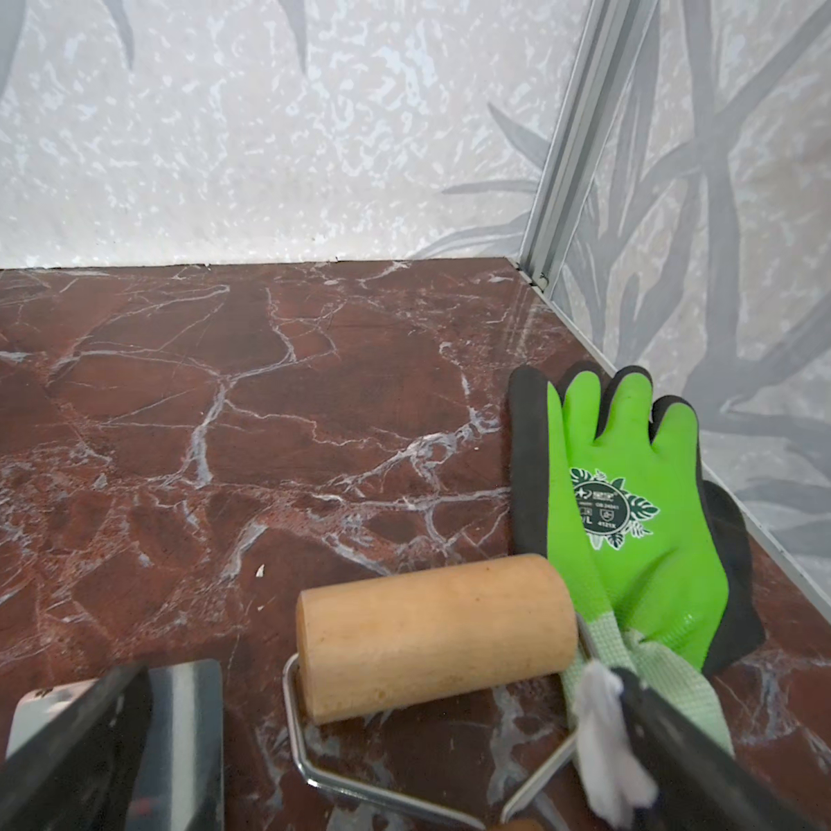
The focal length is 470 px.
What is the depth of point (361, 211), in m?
0.434
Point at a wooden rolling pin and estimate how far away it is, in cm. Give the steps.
Pixel: (406, 638)
Endpoints: (300, 659), (571, 605)
Size in the image = √((571 - 300)² + (659 - 605)²) = 276 px
Physical size ≈ 9.5 cm
Distance from the camera = focal length × physical size / size in the image = 470 × 9.5 / 276 = 16.2 cm
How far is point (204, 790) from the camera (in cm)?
13.9
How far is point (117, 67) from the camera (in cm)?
33.6
